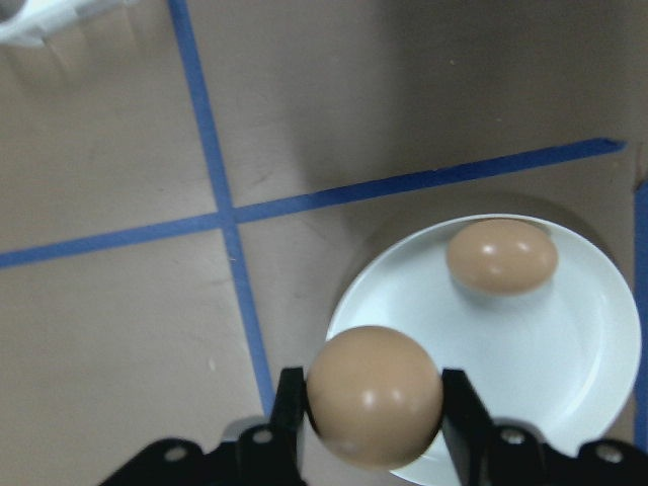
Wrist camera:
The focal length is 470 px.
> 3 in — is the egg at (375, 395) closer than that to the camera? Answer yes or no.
no
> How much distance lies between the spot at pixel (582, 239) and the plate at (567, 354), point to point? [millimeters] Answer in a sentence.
The direct distance between the spot at pixel (582, 239) and the plate at (567, 354) works out to 79 mm.
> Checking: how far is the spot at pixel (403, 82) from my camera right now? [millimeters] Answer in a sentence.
In camera coordinates, the spot at pixel (403, 82) has a depth of 256 mm.
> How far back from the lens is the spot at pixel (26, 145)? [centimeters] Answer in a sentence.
The camera sees the spot at pixel (26, 145) at a depth of 27.0 cm.
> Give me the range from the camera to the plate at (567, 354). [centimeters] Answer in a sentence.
The plate at (567, 354) sits 28.8 cm from the camera.
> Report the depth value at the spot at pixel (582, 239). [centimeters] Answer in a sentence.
The spot at pixel (582, 239) lies at roughly 25.4 cm from the camera.
